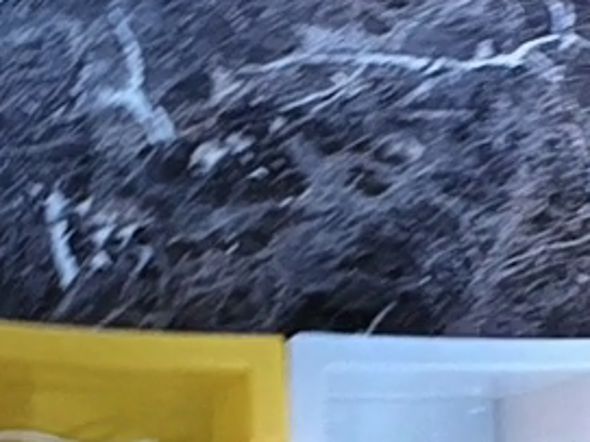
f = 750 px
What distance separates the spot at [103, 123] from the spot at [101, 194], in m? 0.032 metres
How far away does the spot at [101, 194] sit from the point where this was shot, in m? 0.293 metres
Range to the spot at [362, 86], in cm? 34.0 centimetres
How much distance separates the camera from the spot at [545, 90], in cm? 36.8 centimetres
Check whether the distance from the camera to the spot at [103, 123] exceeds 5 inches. Yes
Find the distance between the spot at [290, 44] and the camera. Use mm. 338 millimetres
